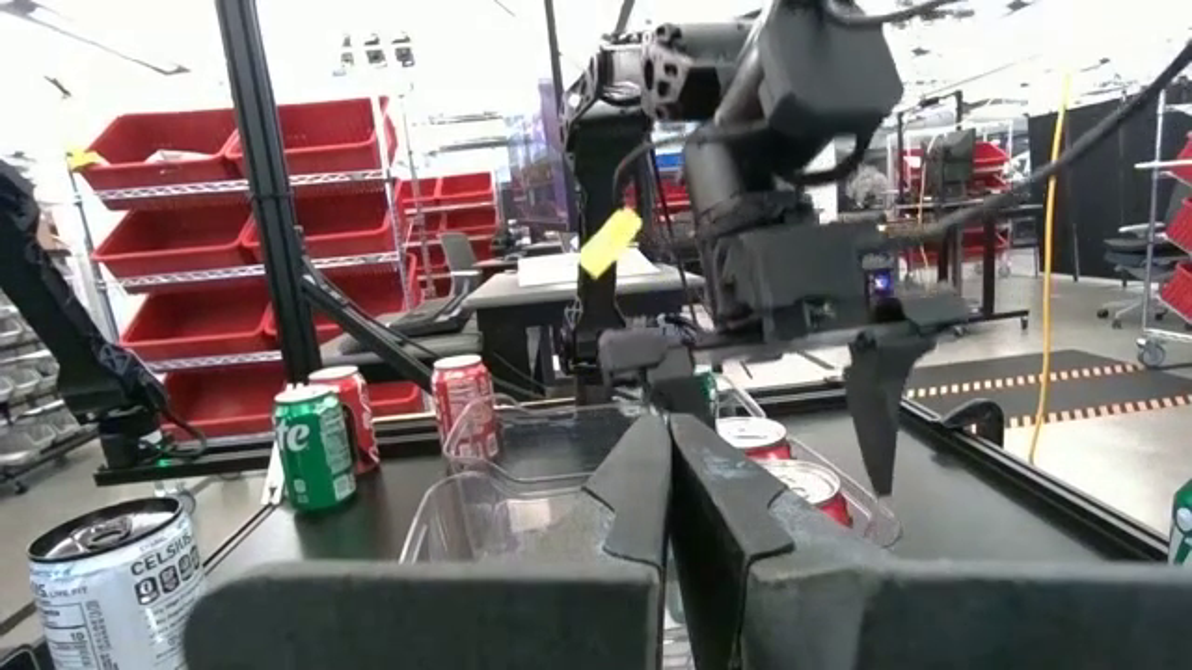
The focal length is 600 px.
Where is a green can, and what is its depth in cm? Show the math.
Pixel: (308, 410)
Opposite edges: (302, 388), (325, 508)
Apparent span = √((325 - 302)² + (508 - 388)²) = 122 px
Actual span ≈ 13.0 cm
Depth = focal length × actual span / apparent span = 600 × 13.0 / 122 = 63.9 cm
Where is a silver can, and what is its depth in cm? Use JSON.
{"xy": [114, 561], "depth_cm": 24.9}
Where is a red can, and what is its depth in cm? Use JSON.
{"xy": [341, 378], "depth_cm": 68.7}
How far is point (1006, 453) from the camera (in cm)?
56.5
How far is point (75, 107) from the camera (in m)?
2.882
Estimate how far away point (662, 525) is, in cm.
6.7
